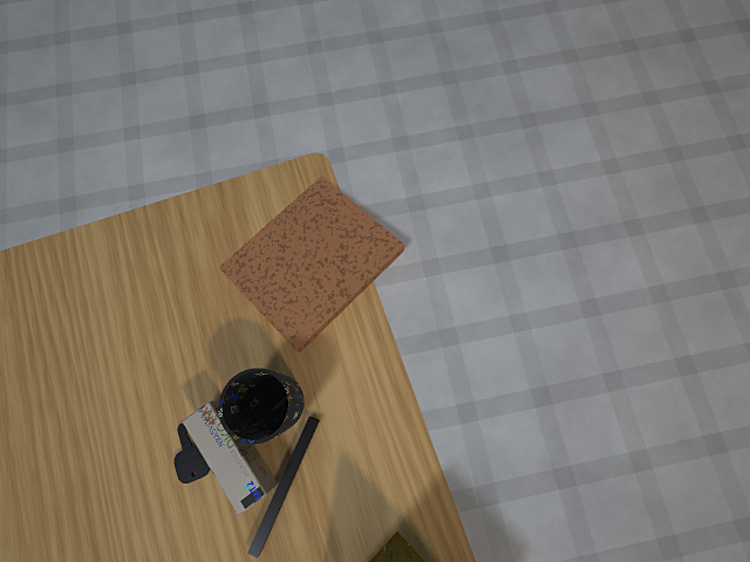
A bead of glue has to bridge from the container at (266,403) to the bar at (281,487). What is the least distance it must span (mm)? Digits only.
6
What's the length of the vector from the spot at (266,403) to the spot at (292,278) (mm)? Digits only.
100
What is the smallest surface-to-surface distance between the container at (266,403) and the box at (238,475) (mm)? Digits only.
7
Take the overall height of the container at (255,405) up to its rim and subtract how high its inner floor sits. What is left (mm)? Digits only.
58
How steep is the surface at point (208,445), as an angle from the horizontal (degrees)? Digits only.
0
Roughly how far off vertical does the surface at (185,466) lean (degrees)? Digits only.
89
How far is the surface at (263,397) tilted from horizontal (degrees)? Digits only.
0
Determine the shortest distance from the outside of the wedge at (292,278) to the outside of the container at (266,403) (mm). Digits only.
19
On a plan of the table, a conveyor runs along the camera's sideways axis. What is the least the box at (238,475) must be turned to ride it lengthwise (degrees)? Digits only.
54
